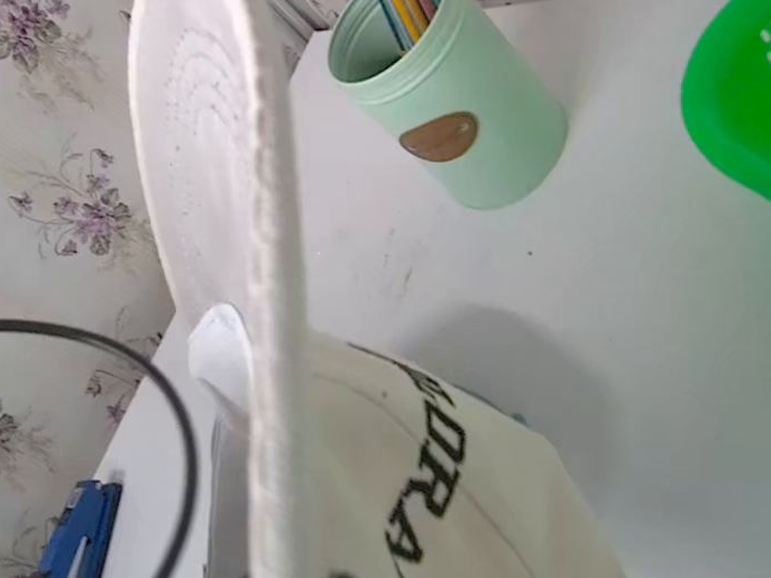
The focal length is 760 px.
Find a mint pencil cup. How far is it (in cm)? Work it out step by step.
Pixel: (458, 97)
Edges: (392, 135), (506, 40)
Size in pixels = sqrt((506 - 392)**2 + (135 - 40)**2) = 148 px
Physical size ~ 9.6 cm
Distance = focal length * physical size / size in pixels = 760 * 9.6 / 148 = 49.3 cm
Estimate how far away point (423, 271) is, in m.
0.588
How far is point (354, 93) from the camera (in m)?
0.503
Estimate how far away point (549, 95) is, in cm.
55.1
